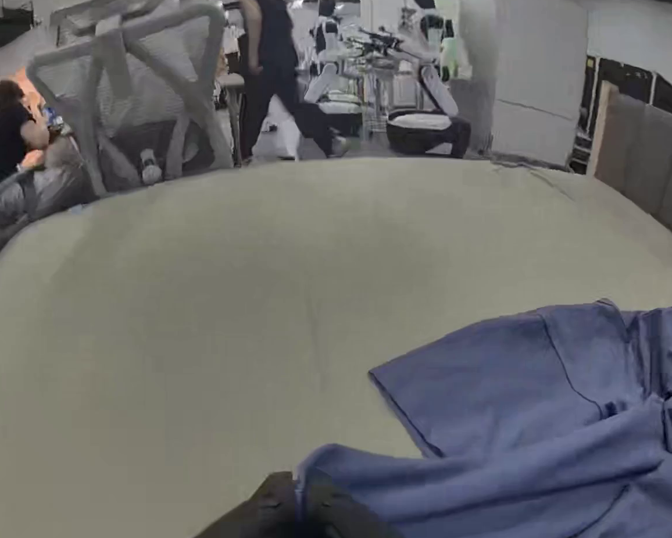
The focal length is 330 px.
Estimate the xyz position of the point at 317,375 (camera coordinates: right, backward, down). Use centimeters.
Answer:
(-1.6, -28.9, 9.6)

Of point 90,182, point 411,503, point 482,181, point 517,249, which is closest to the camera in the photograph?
point 411,503

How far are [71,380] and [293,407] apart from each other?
10.13 inches

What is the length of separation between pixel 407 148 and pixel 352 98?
1.25 meters

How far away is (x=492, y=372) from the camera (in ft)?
0.93

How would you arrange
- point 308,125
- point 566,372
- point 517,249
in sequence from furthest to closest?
1. point 308,125
2. point 517,249
3. point 566,372

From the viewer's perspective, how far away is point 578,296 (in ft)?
1.31

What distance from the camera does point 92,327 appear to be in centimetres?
34.4

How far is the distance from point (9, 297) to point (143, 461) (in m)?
0.52

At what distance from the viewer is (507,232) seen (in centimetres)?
53.8

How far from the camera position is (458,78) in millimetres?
2851

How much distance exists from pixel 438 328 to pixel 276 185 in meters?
0.51

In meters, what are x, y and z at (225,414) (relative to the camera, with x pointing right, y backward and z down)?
(-0.094, -0.250, 0.123)

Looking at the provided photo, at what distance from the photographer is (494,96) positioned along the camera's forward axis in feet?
8.24

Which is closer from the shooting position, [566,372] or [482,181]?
[566,372]

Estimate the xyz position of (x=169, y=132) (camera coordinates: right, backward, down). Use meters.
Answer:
(-0.449, -0.820, -0.406)

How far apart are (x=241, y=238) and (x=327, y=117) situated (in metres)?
3.09

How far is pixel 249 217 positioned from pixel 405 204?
0.28 m

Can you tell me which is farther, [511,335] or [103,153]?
[103,153]

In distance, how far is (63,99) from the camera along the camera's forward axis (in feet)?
1.96

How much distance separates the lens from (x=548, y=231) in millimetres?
560

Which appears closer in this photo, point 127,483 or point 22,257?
point 127,483

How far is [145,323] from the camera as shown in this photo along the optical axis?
34.8 centimetres
